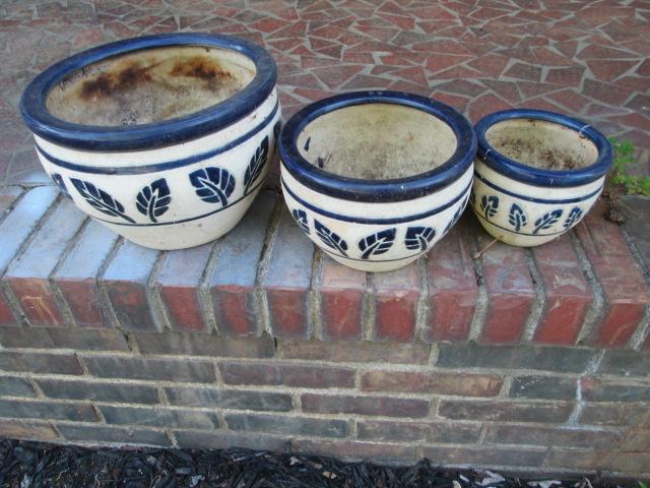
The extra depth of the red brick at (355, 352) over the blue glazed rim at (146, 130) is 0.24 m.
From the viewpoint of this photo, point (571, 191) is 1.11 m away.
The distance of the blue glazed rim at (146, 130) from the red brick at (355, 352) is about 0.46 m.
From the camera's viewpoint, the closer of point (241, 400) and point (152, 306) is point (152, 306).
Seen from the camera, point (410, 137) lies at a depth of 1.24 m.
